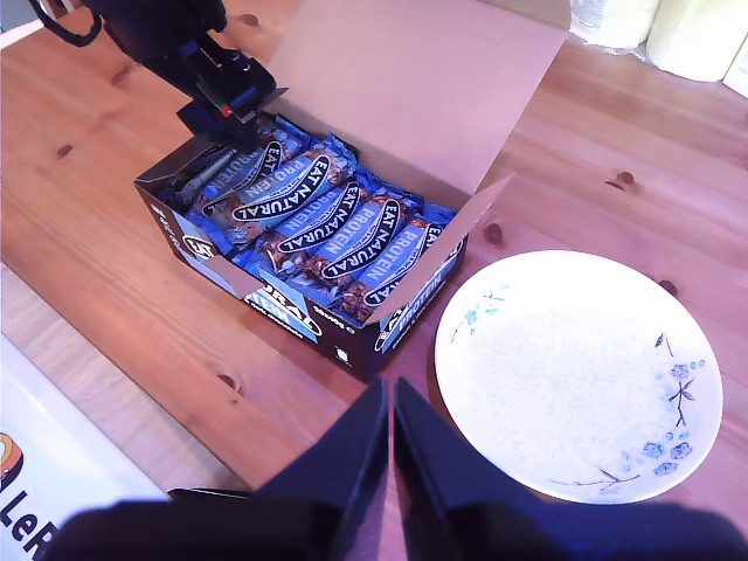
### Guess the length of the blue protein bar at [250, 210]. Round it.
It measures roughly 12 centimetres.

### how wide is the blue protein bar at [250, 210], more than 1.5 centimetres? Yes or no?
yes

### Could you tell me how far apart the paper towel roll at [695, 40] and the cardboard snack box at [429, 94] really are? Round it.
The distance is about 35 centimetres.

